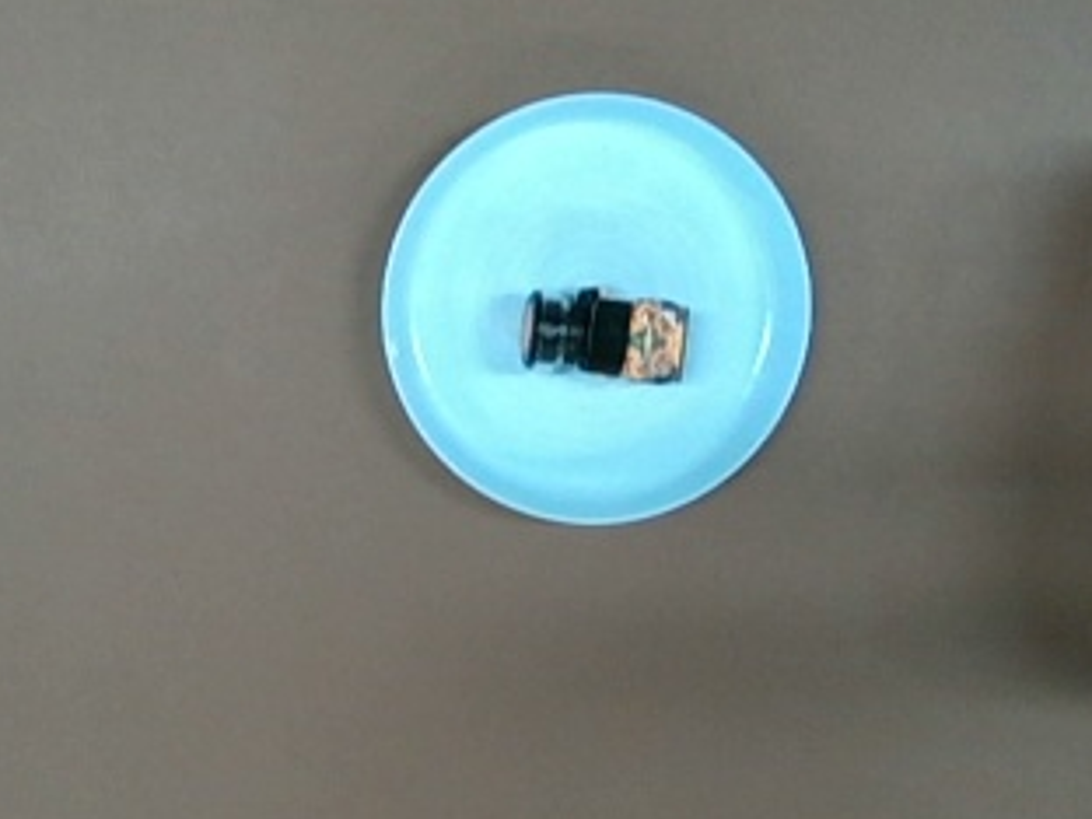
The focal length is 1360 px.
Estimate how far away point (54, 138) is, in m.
0.59
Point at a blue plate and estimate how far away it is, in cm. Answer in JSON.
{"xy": [628, 197], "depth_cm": 59.5}
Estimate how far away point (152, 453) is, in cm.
61.1
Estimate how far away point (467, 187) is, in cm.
59.0
